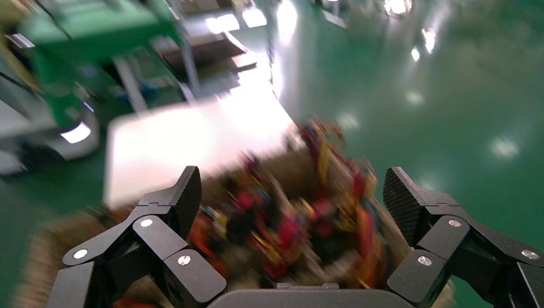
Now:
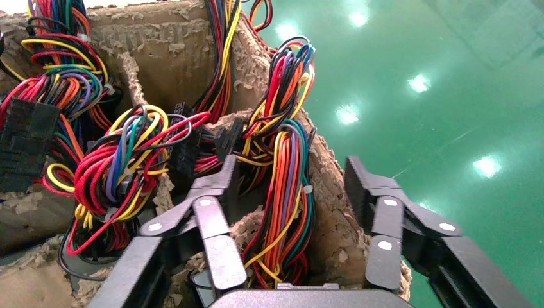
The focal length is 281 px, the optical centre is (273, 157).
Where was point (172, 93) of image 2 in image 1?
[293, 192]
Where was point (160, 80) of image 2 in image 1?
[287, 186]
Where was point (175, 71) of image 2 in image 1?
[294, 180]
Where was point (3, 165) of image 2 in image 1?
[238, 232]
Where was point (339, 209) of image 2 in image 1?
[401, 244]
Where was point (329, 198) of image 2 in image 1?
[394, 239]
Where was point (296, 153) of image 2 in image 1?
[371, 215]
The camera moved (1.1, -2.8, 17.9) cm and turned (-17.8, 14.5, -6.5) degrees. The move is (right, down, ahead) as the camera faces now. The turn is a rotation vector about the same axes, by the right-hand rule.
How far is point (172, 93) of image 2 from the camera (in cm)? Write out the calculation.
Match in image 1: (293, 192)
Lens distortion: small
With the camera's turn undone = (293, 192) rotated by (17.8, -14.5, 6.5) degrees = (222, 101)
Disparity in x = 222 - 172 = 50 px
Pixels from centre = 222 - 273 = -51 px
Depth = (focal length × move right - pixels from centre × move ahead) / disparity = (281 × 1.1 - (-51) × 17.9) / 50 = (309.1 - (-912.9)) / 50 = 1222 / 50 = 24.4 cm
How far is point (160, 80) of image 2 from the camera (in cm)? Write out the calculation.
Match in image 1: (287, 186)
Lens distortion: small
With the camera's turn undone = (287, 186) rotated by (17.8, -14.5, 6.5) degrees = (216, 94)
Disparity in x = 216 - 160 = 56 px
Pixels from centre = 216 - 273 = -57 px
Depth = (focal length × move right - pixels from centre × move ahead) / disparity = (281 × 1.1 - (-57) × 17.9) / 56 = (309.1 - (-1020.3)) / 56 = 1329.4 / 56 = 23.7 cm
